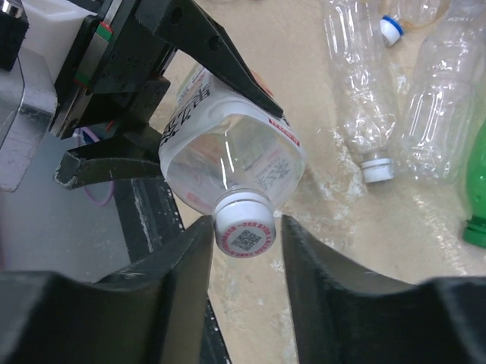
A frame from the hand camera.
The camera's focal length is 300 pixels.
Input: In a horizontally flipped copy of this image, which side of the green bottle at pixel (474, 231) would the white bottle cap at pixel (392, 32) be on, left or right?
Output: right
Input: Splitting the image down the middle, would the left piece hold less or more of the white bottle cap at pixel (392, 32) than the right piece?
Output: less
